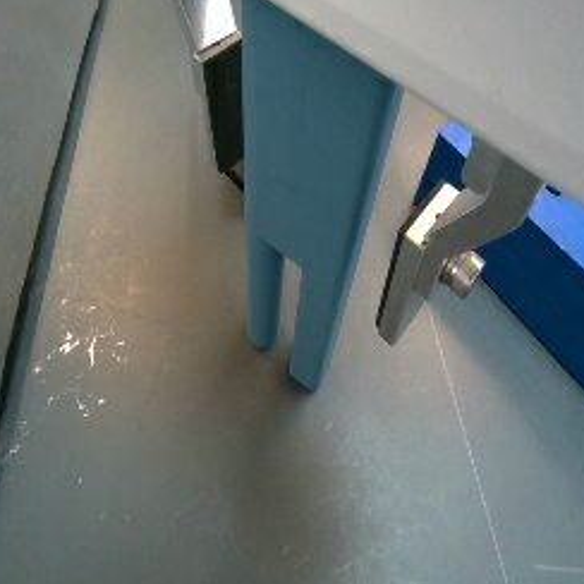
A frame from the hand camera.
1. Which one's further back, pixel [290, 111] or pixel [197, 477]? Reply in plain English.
Pixel [197, 477] sits farther back.
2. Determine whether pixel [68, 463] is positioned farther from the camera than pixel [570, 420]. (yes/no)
no
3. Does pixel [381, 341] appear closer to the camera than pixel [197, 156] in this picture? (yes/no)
yes
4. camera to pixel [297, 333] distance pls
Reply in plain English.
Maybe 0.187 m.
